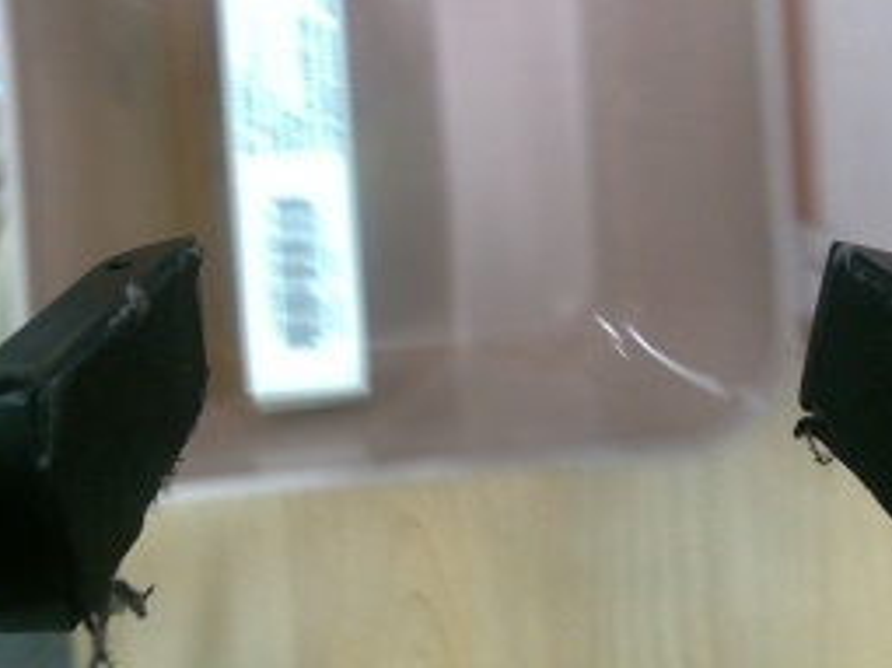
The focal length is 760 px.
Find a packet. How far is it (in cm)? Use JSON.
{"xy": [292, 127], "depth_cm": 18.4}
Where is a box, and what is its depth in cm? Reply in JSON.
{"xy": [599, 89], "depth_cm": 28.0}
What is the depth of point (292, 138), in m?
0.184
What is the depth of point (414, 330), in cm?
28.0
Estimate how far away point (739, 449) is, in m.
0.290
